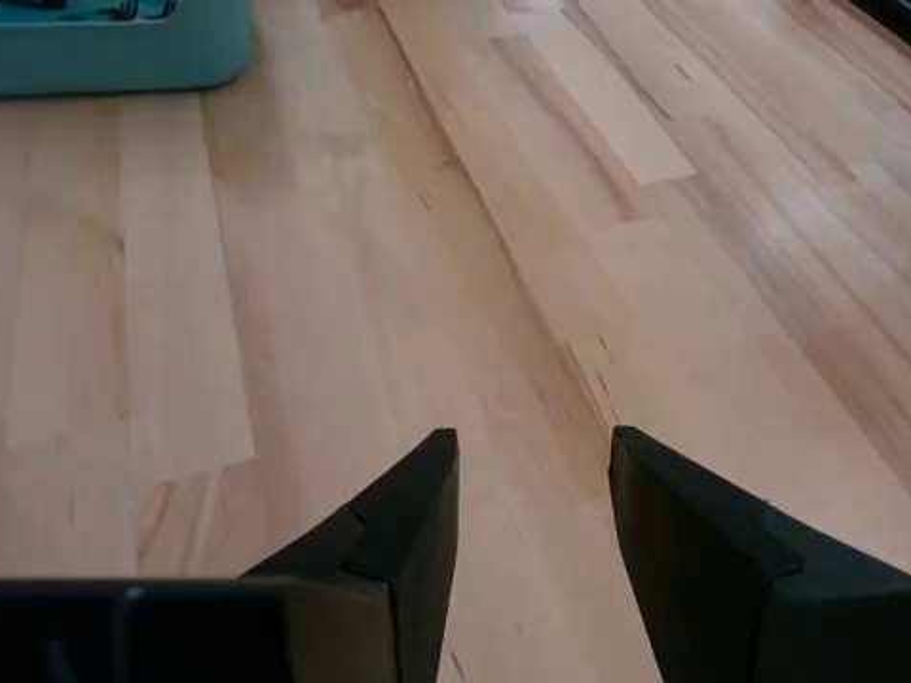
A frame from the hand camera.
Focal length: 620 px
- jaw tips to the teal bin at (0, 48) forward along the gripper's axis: 0.269 m
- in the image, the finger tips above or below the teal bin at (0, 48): below
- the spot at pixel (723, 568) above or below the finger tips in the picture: below
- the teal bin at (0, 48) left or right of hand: left
